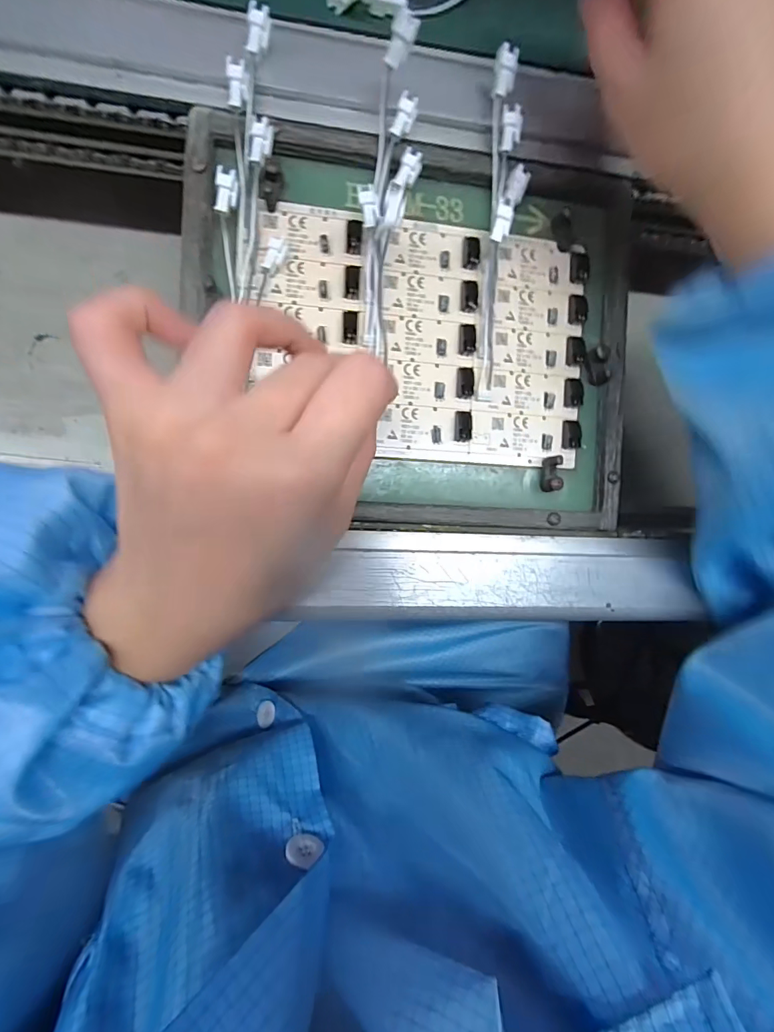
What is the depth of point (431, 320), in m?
0.217
